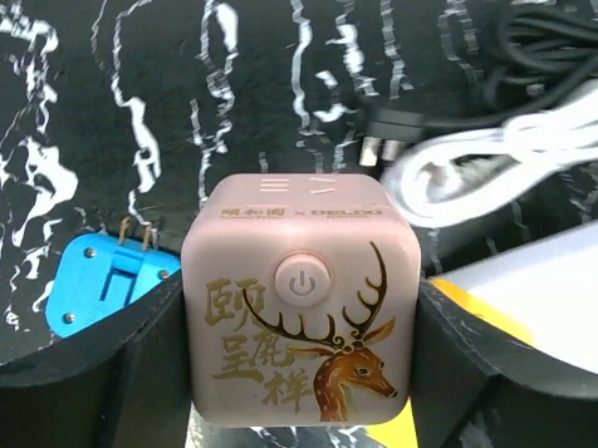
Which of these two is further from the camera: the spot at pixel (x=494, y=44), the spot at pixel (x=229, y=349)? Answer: spot at pixel (x=494, y=44)
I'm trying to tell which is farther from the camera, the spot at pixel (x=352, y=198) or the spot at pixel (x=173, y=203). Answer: spot at pixel (x=173, y=203)
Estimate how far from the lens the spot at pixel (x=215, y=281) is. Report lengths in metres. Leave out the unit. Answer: 0.112
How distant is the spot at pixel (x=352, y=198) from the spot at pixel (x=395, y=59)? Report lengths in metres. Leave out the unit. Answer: 0.190
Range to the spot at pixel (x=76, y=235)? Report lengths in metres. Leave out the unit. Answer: 0.273
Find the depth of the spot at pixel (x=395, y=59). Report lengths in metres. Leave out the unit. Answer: 0.287
